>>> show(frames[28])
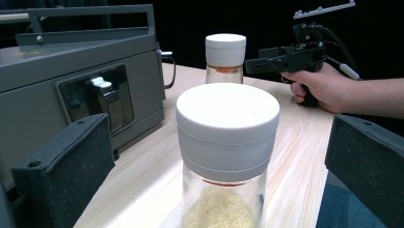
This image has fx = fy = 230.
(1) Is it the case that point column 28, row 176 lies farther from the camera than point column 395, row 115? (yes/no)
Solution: no
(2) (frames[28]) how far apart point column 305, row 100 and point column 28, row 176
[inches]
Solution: It's about 18 in.
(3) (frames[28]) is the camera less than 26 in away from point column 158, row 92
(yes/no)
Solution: yes
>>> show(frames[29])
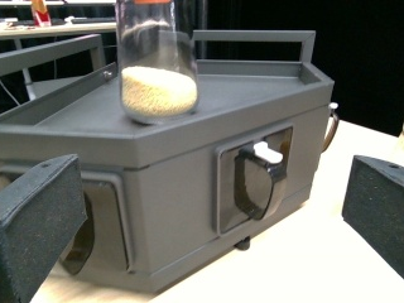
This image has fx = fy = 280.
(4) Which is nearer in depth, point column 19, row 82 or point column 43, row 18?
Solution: That's point column 43, row 18.
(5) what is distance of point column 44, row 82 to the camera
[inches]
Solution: 67 in, roughly.
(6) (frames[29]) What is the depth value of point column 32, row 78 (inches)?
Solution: Roughly 67 in from the viewpoint.
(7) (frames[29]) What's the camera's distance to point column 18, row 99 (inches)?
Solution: The camera is 69 in from point column 18, row 99.
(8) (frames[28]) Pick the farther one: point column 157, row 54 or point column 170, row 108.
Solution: point column 170, row 108
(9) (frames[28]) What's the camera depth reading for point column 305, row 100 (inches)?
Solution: Point column 305, row 100 sits about 17 in away.
